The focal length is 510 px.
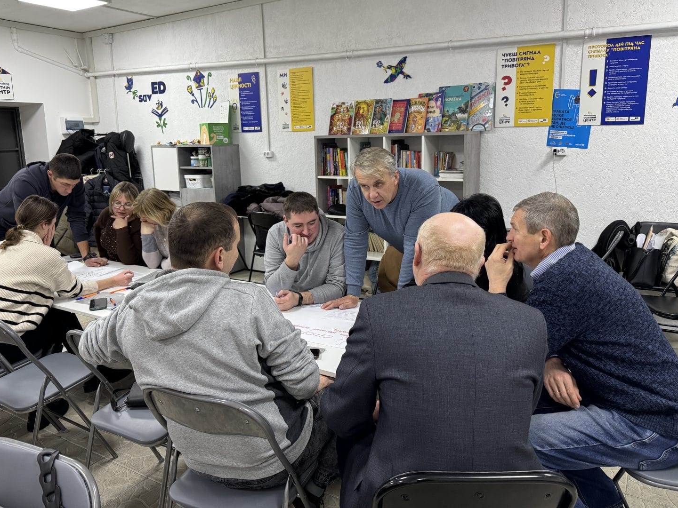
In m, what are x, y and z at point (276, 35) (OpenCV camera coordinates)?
(-0.69, -2.38, 5.60)

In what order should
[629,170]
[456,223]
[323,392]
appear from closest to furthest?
[456,223] < [323,392] < [629,170]

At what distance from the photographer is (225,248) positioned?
1.50 metres

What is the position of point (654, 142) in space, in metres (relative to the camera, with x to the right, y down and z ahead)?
(2.46, -0.87, 4.04)

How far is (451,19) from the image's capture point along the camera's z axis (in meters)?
4.60

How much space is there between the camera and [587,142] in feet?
13.9

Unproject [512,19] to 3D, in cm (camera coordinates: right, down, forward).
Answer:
(145, -196, 432)

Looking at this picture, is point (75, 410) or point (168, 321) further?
point (75, 410)

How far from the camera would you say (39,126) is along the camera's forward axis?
22.2 ft

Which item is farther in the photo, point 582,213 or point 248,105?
point 248,105

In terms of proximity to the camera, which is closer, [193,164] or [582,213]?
[582,213]

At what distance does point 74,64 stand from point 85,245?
4.32 metres

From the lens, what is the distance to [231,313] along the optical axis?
4.57 ft

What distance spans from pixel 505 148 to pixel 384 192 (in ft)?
7.85

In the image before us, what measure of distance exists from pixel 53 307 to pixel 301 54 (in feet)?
12.5

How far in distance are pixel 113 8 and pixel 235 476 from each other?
586cm

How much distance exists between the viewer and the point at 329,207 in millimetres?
5409

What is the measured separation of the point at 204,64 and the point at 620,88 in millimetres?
4409

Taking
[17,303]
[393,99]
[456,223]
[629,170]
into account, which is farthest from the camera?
[393,99]

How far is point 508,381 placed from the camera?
115 cm

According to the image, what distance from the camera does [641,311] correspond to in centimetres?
153

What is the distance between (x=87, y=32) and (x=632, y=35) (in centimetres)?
663

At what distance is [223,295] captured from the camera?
1.41 metres
